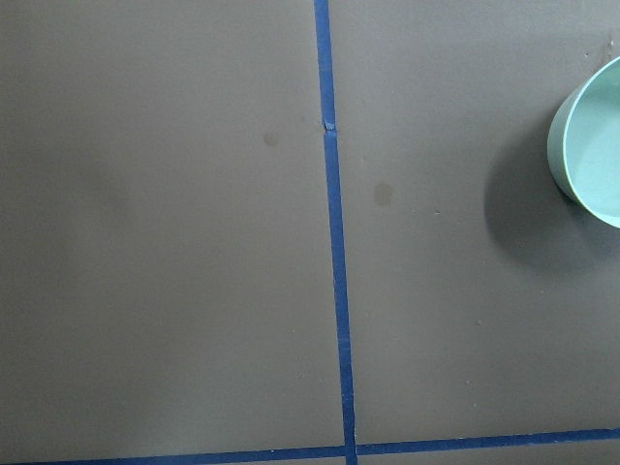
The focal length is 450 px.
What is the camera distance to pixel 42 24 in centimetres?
32.0

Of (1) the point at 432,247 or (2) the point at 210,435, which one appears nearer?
(1) the point at 432,247

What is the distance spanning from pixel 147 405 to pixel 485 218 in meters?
0.303

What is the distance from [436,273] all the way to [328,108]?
148mm

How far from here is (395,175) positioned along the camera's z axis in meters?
0.334

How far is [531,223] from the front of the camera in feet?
1.108

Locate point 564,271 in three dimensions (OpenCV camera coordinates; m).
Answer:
(0.193, 0.028, 0.343)

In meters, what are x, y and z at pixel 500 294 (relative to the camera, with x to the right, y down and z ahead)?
(0.146, 0.045, 0.346)

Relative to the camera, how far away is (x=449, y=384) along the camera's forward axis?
357 millimetres

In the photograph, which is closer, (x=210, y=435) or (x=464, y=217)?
(x=464, y=217)

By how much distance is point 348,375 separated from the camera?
0.357m

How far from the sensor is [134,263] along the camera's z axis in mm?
345

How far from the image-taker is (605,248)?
340 mm

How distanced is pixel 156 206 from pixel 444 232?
21.7 centimetres

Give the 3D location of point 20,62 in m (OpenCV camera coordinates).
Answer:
(-0.209, -0.125, 0.324)

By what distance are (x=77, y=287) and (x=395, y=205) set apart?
25.1cm

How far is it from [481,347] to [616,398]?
119 millimetres

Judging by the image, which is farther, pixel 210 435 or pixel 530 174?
pixel 210 435

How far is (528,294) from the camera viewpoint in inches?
13.61

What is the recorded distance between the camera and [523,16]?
31.6 cm

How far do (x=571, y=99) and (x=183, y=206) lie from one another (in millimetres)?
279
